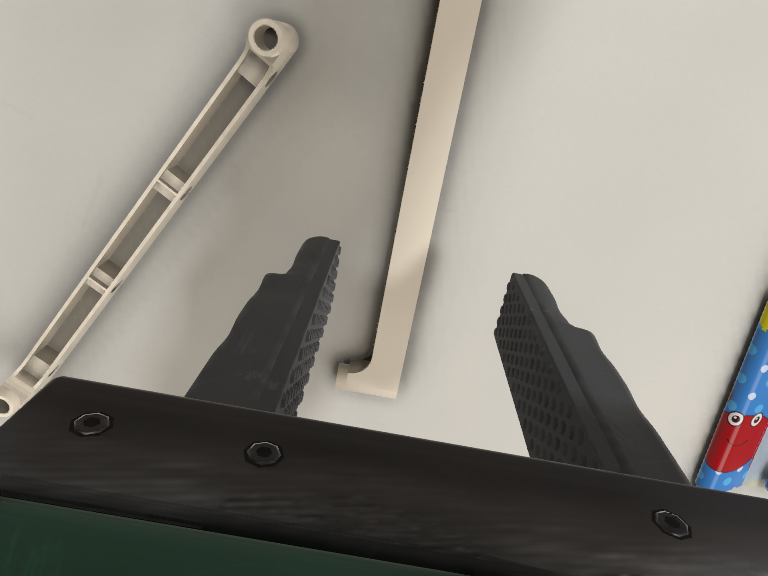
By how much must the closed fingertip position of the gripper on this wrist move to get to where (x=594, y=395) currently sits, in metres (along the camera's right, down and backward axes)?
(0.032, 0.022, 0.070)

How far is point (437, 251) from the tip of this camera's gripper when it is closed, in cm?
12.3

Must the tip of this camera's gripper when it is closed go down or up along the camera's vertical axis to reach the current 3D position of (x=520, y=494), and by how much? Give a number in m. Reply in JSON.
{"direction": "down", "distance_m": 0.025}

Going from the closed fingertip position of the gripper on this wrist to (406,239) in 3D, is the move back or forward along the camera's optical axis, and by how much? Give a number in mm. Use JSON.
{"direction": "forward", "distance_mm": 103}

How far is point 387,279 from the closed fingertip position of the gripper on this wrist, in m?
0.11

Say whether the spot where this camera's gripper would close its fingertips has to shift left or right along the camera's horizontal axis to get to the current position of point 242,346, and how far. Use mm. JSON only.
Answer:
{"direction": "left", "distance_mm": 39}

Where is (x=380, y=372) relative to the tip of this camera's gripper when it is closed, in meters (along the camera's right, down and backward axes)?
(-0.014, 0.048, -0.133)

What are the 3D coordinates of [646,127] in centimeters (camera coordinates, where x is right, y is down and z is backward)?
(12.9, -7.9, -27.6)

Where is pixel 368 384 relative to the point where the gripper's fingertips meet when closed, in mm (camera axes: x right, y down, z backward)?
(-21, 55, -137)

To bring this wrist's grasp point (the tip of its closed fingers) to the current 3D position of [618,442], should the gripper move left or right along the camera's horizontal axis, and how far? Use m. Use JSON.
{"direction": "right", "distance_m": 0.031}

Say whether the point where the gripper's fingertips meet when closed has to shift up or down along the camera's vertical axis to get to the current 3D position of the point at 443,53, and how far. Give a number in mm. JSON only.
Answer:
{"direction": "up", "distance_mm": 106}

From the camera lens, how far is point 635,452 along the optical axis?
0.10 m

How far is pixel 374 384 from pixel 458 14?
19.5 cm

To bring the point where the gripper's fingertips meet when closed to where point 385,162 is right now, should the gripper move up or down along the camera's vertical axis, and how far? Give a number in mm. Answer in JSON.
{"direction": "up", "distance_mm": 65}

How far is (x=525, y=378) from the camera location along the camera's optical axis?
0.14 meters

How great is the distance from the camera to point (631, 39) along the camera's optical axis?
0.26 m

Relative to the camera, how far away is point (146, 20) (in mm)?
267

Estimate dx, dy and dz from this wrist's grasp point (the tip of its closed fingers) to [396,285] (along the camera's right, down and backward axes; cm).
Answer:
(-0.5, -0.2, -11.3)
